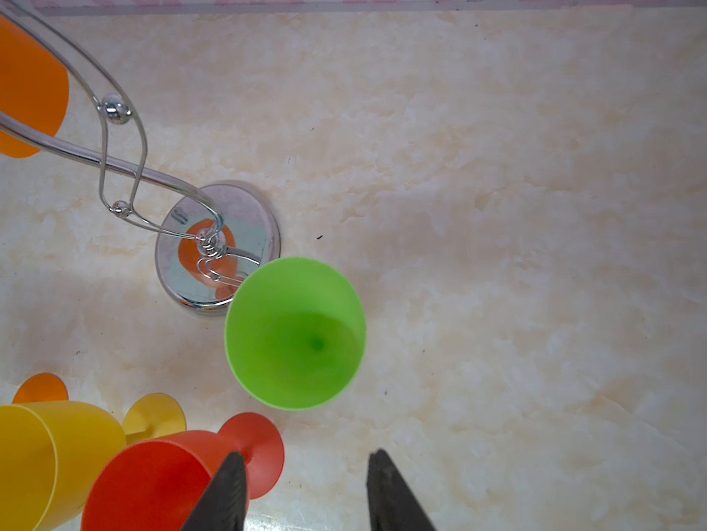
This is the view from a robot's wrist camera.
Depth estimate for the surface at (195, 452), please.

~17.1 cm

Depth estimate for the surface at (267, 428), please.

~32.4 cm

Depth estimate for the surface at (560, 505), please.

~31.1 cm

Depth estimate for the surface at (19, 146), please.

~19.1 cm

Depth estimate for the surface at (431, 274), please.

~36.8 cm

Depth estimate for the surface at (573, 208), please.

~38.6 cm

